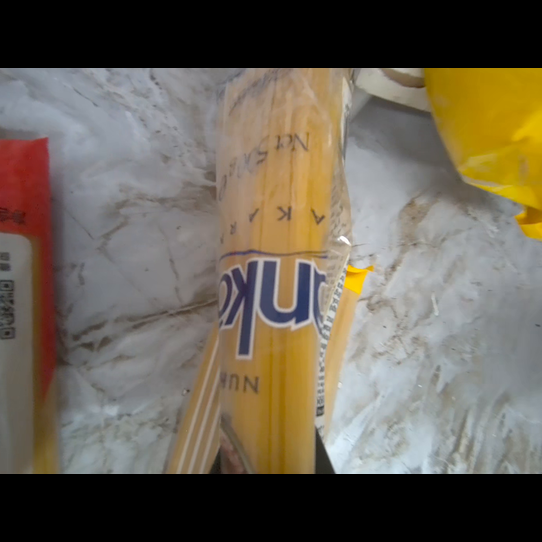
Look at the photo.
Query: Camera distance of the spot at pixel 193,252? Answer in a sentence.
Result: In camera coordinates, the spot at pixel 193,252 has a depth of 15.8 centimetres.
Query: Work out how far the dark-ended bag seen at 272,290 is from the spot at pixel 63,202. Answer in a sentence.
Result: A straight line from the dark-ended bag seen at 272,290 to the spot at pixel 63,202 would be 13.4 centimetres long.
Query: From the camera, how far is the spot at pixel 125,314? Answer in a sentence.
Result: The distance from the camera to the spot at pixel 125,314 comes out to 14.2 centimetres.
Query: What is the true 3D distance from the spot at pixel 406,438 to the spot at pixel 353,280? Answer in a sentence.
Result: The spot at pixel 406,438 and the spot at pixel 353,280 sit about 13.0 centimetres from each other.
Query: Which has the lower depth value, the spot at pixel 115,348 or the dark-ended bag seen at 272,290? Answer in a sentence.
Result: Of the spot at pixel 115,348 and the dark-ended bag seen at 272,290, the shallower in depth is the dark-ended bag seen at 272,290.
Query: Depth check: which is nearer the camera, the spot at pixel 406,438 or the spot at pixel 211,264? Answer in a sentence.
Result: Checking the spot at pixel 406,438 against the spot at pixel 211,264, the one with less depth is the spot at pixel 211,264.
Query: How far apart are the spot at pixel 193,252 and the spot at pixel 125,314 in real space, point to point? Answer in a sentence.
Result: Measured in 3D, the distance from the spot at pixel 193,252 to the spot at pixel 125,314 is 4.8 centimetres.
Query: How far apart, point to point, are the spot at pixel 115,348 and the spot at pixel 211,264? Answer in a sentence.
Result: The Euclidean distance from the spot at pixel 115,348 to the spot at pixel 211,264 measures 6.6 centimetres.
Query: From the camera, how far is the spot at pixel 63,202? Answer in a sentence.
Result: Relative to the camera, the spot at pixel 63,202 sits at a depth of 14.0 centimetres.
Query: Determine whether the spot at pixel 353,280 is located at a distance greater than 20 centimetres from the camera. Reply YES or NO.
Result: NO
